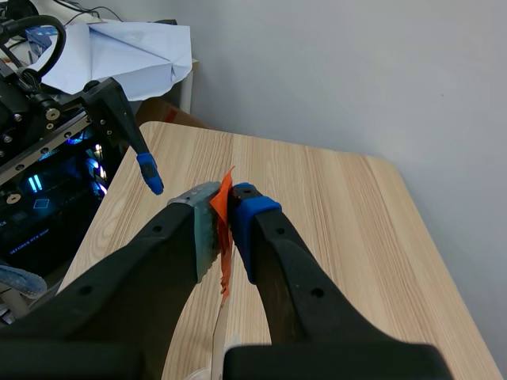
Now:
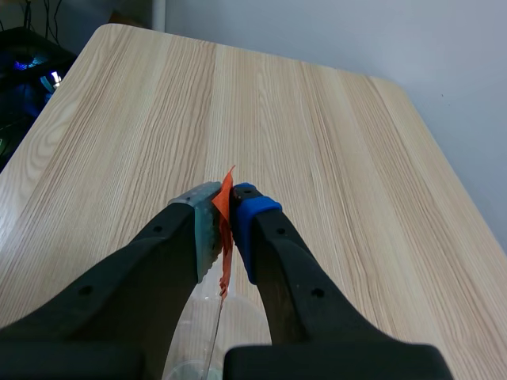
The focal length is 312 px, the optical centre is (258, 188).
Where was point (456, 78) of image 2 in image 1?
[440, 160]
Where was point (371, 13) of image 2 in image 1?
[364, 105]
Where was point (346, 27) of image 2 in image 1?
[344, 114]
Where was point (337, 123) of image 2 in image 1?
[334, 205]
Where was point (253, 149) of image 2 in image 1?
hidden
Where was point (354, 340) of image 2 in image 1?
on the gripper
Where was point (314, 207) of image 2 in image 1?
hidden
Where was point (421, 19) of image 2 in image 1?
[405, 112]
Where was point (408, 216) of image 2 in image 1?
[390, 293]
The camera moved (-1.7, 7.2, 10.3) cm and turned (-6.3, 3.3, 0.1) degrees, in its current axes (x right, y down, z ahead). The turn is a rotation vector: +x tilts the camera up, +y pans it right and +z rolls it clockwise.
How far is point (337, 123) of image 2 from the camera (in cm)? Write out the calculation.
In image 1: (334, 205)
Lens distortion: small
Corrected for the turn = (334, 205) rotated by (6.3, -3.3, -0.1) degrees = (315, 171)
Shift in y = 171 - 123 = 48 px
Pixels from centre = 171 - 188 = -17 px
Depth = (focal length * move down - pixels from centre * move ahead) / shift = (312 * 7.2 - (-17) * 10.3) / 48 = (2246.4 - (-175.1)) / 48 = 2421.5 / 48 = 50.4 cm
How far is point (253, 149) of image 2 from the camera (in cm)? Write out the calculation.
In image 1: hidden, so can't triangulate
Depth ~ 42.0 cm
